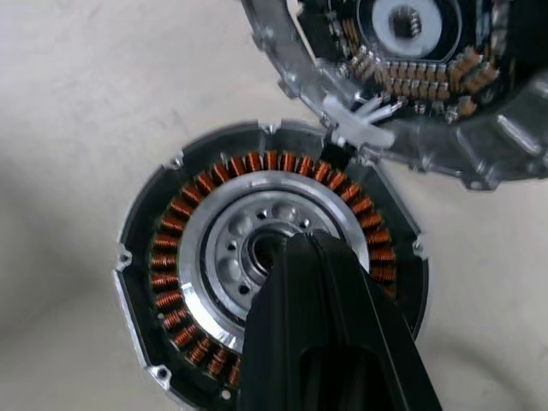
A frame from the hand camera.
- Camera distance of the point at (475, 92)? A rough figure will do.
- Around 8 cm.
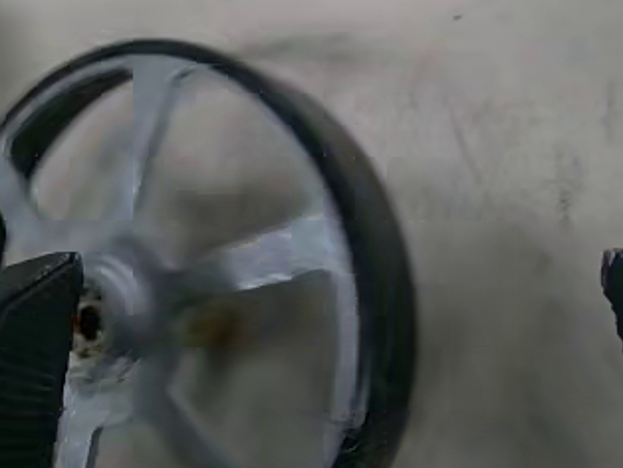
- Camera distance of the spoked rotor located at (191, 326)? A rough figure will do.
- Around 13 cm.
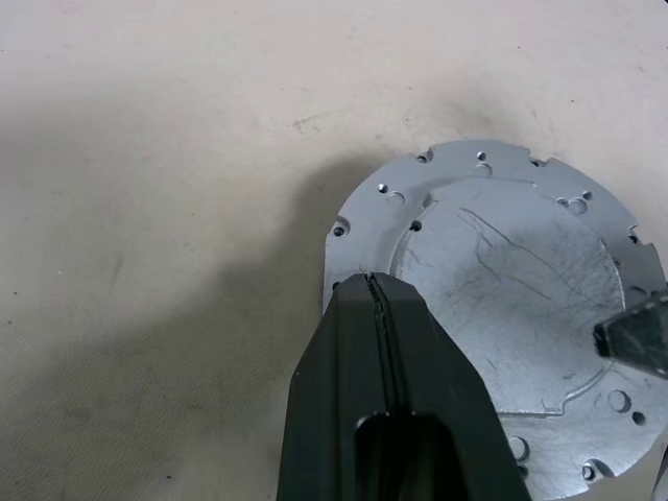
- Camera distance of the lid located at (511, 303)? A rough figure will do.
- Around 10 cm.
